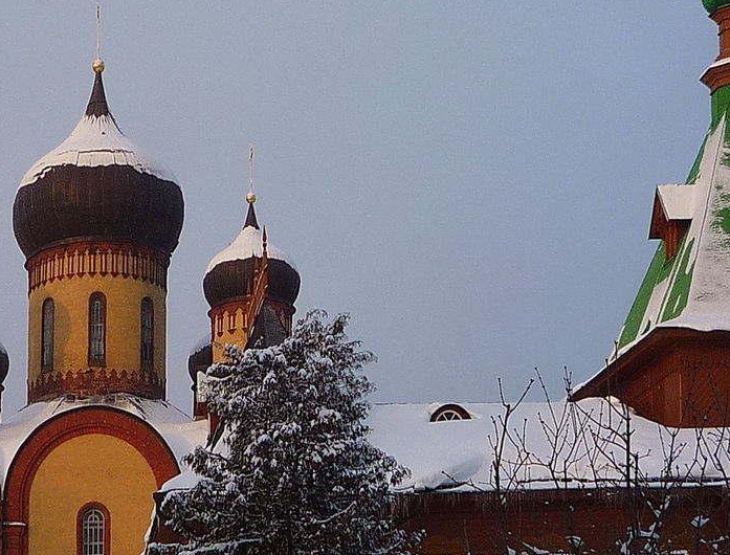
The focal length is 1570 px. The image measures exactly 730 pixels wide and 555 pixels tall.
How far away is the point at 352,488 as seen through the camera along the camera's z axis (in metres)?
18.7

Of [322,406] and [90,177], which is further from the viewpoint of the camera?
[90,177]

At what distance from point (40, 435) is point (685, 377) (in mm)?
13737

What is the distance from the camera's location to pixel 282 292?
131 ft

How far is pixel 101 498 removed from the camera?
31.5m

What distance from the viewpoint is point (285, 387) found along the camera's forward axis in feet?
62.7

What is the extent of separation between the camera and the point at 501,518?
10.1 meters

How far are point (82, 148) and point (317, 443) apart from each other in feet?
60.5

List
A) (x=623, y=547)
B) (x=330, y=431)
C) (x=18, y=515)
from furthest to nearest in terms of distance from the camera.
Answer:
(x=18, y=515)
(x=330, y=431)
(x=623, y=547)

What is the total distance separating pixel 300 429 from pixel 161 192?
58.3ft

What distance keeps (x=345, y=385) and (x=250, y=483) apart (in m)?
1.74

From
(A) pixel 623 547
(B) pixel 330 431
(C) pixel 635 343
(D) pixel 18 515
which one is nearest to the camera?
(A) pixel 623 547

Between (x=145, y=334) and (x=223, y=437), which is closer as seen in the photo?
(x=223, y=437)

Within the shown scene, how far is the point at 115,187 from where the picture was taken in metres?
34.9

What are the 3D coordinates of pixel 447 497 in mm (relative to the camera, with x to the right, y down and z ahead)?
(1134, 3028, 21609)

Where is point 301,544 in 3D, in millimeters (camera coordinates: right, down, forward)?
(-754, 3163, 18536)

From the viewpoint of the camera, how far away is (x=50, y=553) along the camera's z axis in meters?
31.1

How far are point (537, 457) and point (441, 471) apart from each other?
1388 millimetres

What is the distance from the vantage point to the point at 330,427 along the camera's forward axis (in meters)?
18.8

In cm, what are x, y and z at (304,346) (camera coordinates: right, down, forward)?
(-75, 85, 1940)

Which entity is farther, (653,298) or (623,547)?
(653,298)

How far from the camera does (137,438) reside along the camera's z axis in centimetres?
3202

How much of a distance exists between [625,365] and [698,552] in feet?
60.5
